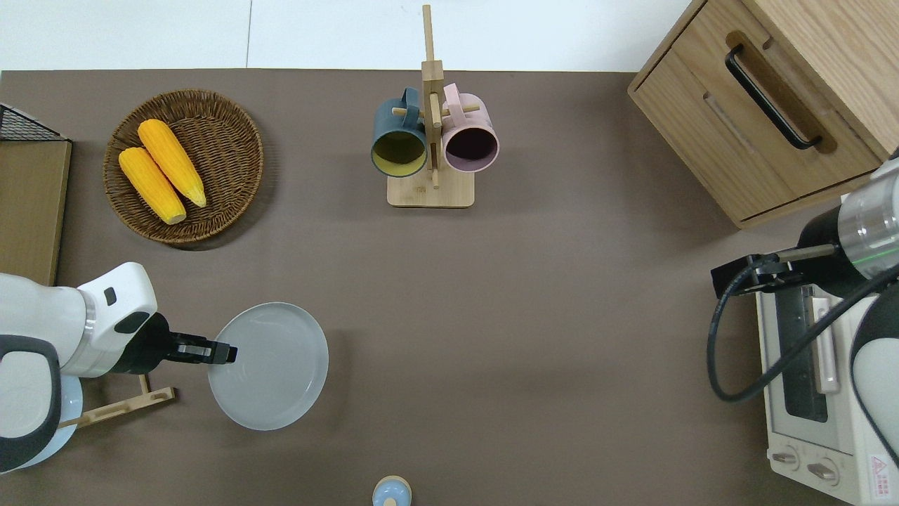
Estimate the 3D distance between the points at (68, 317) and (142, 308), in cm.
6.0
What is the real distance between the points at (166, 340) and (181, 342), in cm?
1.8
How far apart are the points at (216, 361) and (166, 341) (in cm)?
6.8
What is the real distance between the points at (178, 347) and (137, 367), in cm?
4.5
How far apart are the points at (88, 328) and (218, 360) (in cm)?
16.1
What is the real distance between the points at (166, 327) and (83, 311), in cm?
9.7
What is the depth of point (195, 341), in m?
0.60
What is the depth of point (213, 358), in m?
0.59
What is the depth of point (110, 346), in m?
0.49
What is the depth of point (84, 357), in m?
0.48
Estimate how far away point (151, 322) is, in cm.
54.7
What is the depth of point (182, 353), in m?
0.57
